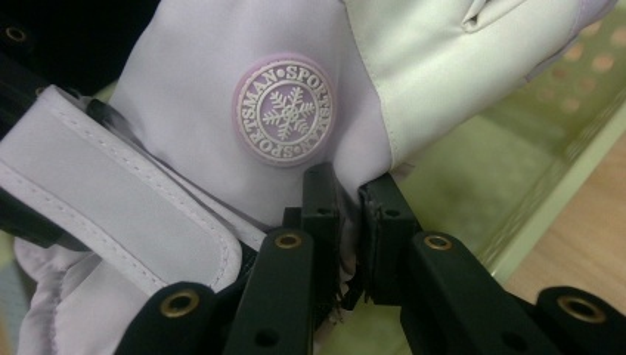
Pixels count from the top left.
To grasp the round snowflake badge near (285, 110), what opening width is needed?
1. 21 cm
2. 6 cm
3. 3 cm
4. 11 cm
3. 3 cm
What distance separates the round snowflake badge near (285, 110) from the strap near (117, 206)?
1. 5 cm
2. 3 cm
1. 5 cm
